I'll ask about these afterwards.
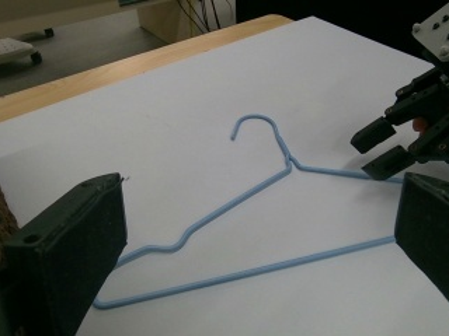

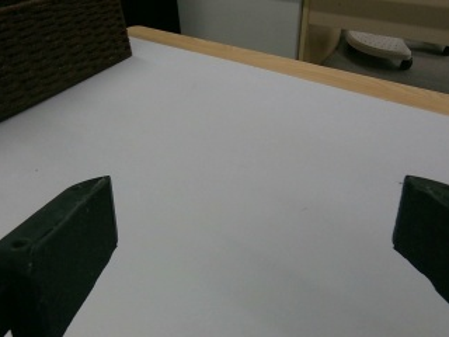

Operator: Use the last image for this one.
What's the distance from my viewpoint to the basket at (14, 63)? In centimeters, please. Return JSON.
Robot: {"result_cm": 39.7}
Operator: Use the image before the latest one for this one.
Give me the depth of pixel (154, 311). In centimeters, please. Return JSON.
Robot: {"result_cm": 21.8}
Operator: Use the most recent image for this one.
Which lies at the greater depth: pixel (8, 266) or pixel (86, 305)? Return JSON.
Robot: {"result": "pixel (86, 305)"}
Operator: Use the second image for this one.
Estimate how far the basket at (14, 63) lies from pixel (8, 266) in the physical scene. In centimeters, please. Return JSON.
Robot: {"result_cm": 44.1}
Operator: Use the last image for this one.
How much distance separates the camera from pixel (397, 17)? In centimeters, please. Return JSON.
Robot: {"result_cm": 117.1}
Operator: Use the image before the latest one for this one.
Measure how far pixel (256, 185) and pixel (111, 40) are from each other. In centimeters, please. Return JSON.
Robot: {"result_cm": 179.7}
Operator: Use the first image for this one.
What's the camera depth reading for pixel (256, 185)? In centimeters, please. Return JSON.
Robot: {"result_cm": 30.3}
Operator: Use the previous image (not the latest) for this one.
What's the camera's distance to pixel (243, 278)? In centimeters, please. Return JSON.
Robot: {"result_cm": 23.7}
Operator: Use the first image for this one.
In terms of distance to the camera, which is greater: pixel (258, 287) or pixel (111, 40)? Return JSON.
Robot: {"result": "pixel (111, 40)"}
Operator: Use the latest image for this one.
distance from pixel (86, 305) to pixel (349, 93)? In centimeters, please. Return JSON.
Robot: {"result_cm": 38.5}
